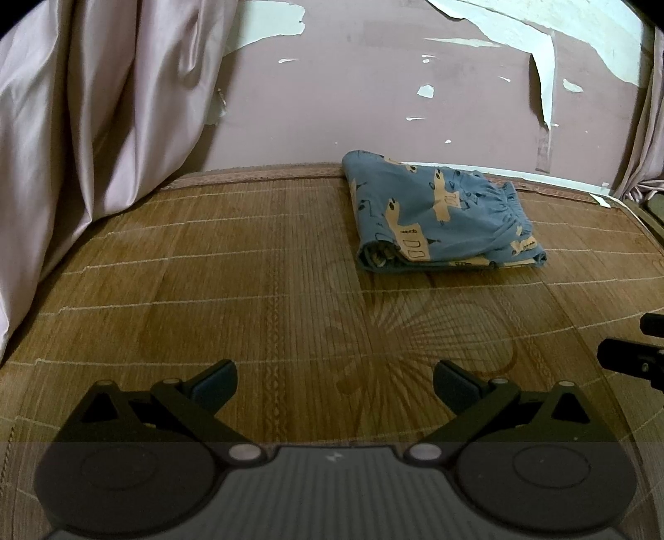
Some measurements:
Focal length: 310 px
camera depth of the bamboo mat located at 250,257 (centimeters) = 27
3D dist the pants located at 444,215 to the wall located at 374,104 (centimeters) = 24
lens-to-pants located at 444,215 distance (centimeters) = 29
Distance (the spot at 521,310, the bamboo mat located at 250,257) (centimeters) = 25
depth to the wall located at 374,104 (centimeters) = 41
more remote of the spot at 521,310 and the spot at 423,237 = spot at 423,237
